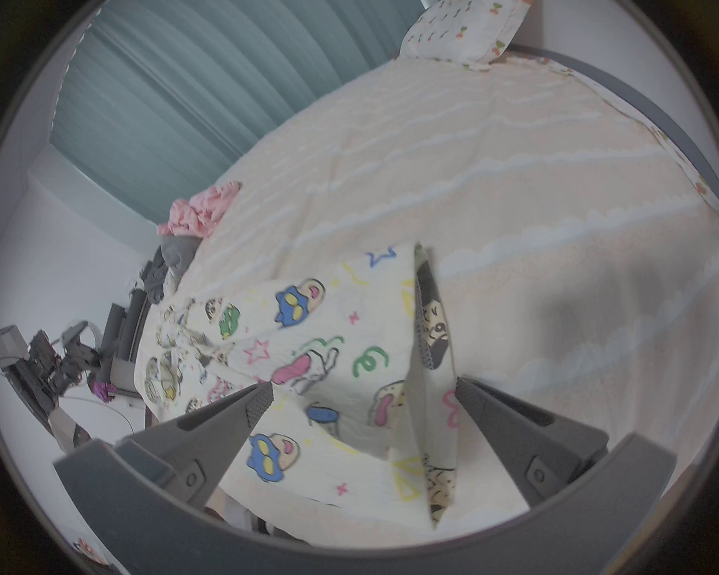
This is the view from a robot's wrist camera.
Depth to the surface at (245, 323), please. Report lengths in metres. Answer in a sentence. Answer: In camera coordinates, the surface at (245, 323) has a depth of 0.189 metres.
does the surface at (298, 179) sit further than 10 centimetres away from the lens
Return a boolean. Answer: true
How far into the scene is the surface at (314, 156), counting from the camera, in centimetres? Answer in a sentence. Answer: From the lens, the surface at (314, 156) is about 30.8 centimetres away.
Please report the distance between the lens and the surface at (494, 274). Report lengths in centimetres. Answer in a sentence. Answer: In this image, the depth of the surface at (494, 274) is roughly 10.1 centimetres.
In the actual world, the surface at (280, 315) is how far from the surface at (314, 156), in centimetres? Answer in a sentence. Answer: From the surface at (280, 315) to the surface at (314, 156) it is 30.2 centimetres.
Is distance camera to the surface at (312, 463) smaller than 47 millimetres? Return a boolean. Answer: false
